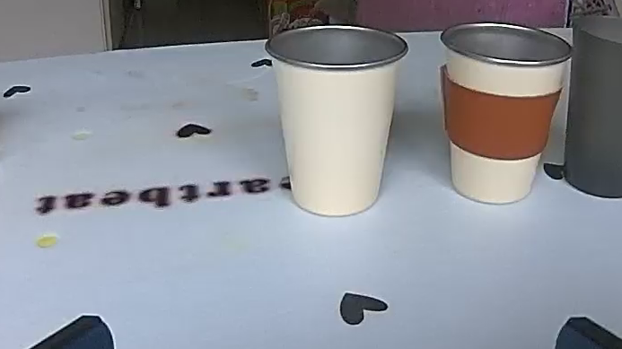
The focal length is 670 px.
**Supposing the image were spun a quarter turn twice, would the dark grey cup @ (619,105) lie to the left or right of the cream cup @ (337,118)?**
left

**Suppose a coordinate system puts the cream cup @ (337,118) at a lower x than the dark grey cup @ (619,105). Toward which image side, right or left, does x increase?**
right

